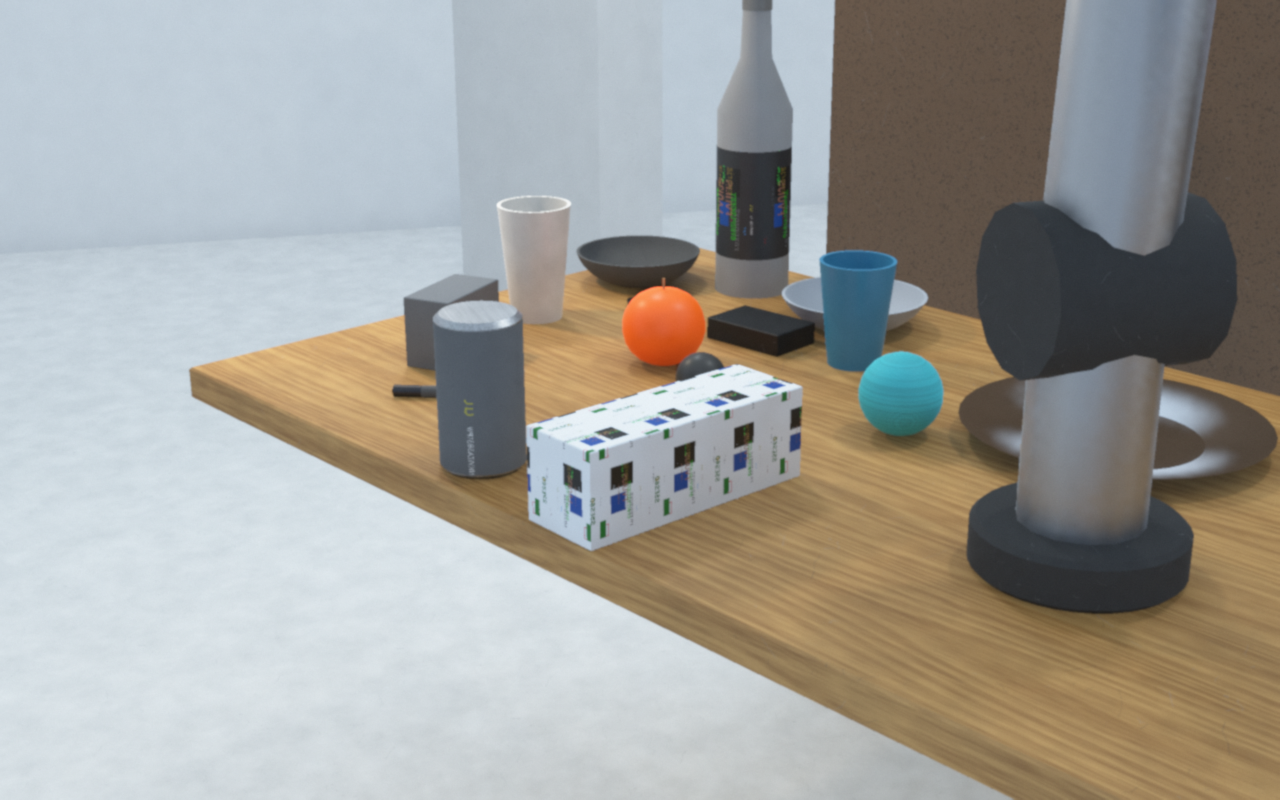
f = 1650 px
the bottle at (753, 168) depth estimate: 5.4 ft
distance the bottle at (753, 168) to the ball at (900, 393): 1.4 ft
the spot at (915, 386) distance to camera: 4.2 ft
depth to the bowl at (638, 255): 5.9 ft
